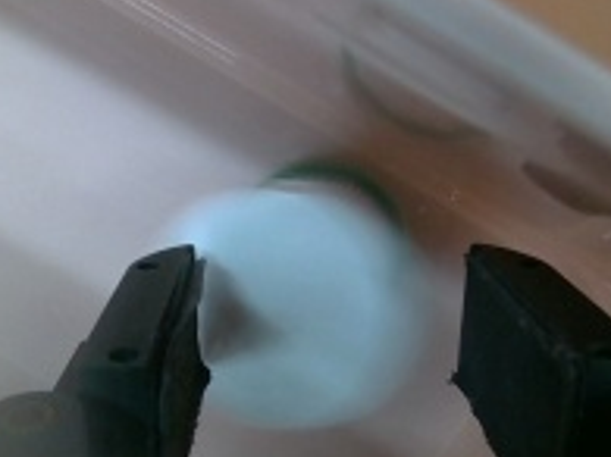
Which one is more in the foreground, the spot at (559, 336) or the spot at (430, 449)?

The spot at (559, 336) is in front.

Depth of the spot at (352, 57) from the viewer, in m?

About 0.157 m.

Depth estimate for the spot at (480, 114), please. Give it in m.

Close to 0.157 m.

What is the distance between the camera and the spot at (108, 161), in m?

Depth: 0.163 m.

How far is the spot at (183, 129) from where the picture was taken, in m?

Its depth is about 0.162 m.

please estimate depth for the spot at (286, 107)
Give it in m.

It's 0.161 m away.

